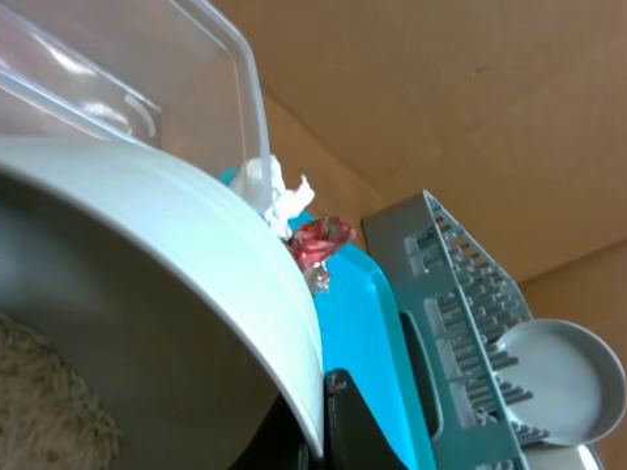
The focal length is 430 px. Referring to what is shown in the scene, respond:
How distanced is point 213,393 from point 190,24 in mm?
289

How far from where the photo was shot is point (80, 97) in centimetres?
31.1

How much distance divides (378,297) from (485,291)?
0.429m

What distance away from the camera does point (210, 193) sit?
0.298ft

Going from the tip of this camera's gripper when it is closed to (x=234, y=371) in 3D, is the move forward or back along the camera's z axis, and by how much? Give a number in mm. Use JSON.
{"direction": "forward", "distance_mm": 21}

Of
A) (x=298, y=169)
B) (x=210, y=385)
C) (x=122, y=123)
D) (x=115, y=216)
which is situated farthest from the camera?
(x=298, y=169)

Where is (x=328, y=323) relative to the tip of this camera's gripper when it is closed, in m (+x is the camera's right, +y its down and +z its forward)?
(0.015, 0.055, 0.332)

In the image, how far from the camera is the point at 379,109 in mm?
643

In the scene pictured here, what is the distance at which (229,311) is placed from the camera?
0.066 metres

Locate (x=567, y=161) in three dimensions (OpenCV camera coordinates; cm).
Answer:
(47.7, -13.9, 78.5)

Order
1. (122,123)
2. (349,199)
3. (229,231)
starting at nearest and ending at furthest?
(229,231), (122,123), (349,199)

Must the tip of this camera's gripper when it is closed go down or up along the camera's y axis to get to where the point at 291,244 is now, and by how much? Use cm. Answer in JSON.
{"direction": "up", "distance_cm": 2.6}

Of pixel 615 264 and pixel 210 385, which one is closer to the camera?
pixel 210 385

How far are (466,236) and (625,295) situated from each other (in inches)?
24.24

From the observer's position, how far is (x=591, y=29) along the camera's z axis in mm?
571

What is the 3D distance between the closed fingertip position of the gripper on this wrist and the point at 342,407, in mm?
24

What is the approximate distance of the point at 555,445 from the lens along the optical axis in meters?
0.593

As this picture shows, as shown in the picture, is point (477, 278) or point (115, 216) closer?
point (115, 216)

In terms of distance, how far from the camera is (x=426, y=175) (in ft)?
2.541

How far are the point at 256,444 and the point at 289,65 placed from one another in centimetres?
57.2

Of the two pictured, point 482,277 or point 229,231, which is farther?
point 482,277

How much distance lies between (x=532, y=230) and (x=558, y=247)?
13.3cm

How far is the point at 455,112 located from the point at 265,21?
1.061 feet

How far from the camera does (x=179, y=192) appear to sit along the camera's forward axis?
0.082 meters

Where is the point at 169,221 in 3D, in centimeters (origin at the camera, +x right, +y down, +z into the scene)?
(-2.4, -0.2, 7.1)

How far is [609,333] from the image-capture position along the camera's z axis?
1.033m

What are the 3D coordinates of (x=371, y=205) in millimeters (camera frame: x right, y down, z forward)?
(99, -50, 724)
